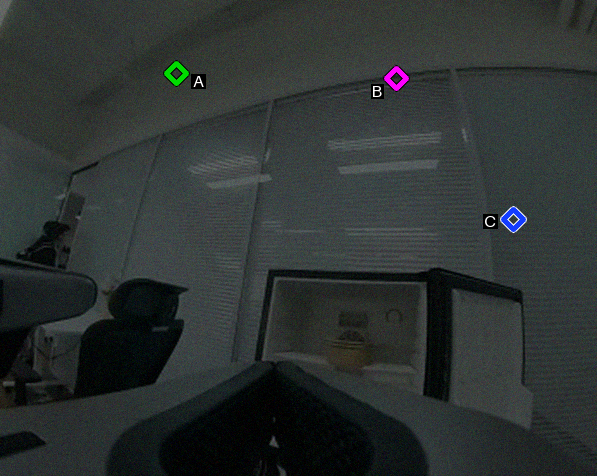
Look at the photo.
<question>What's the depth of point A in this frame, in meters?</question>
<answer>The depth is 2.22 m.</answer>
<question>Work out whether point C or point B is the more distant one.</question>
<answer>point B</answer>
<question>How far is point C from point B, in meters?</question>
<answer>Around 0.93 m.</answer>
